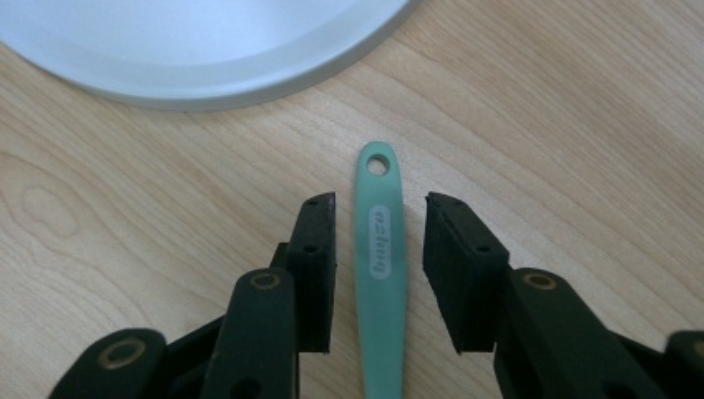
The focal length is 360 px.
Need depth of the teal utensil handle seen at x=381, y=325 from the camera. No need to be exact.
Estimated at 0.12 metres.
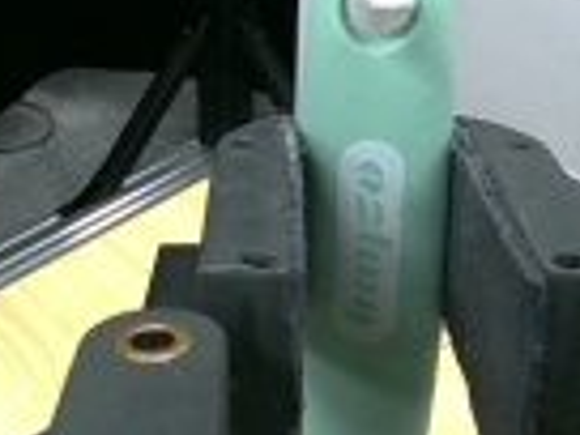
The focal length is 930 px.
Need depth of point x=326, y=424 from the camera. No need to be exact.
Estimated at 0.13 metres.
